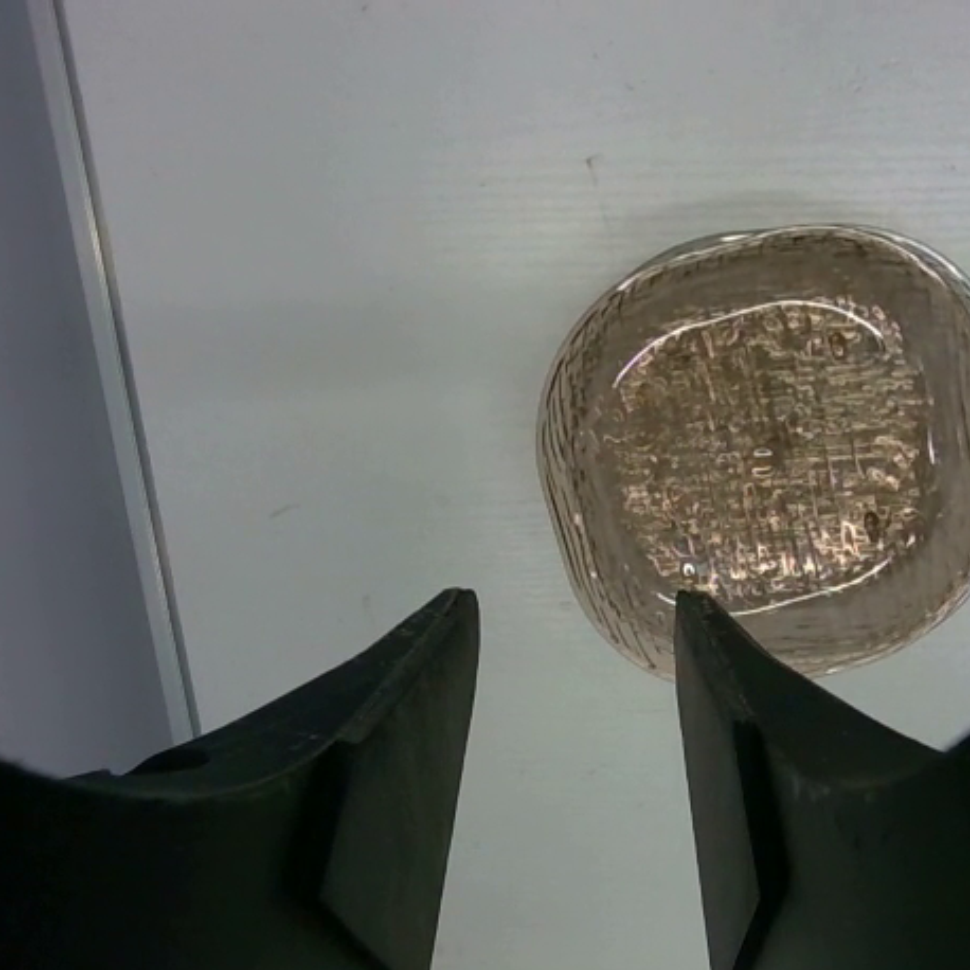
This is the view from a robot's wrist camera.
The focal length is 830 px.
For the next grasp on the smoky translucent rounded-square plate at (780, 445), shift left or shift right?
right

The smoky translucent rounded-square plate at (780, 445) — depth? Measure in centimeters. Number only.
28.3

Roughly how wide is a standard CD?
A standard CD is about 12 centimetres across.

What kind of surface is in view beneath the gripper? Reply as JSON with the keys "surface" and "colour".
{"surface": "flat, smooth surface with a few small marks", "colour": "pale grey-white"}

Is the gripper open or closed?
The gripper is open, with a clear gap between its two fingers.

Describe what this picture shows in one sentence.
Two dark gripper fingers reach over a pale surface where a brownish, see-through glassy dish with rounded corners sits towards the right.

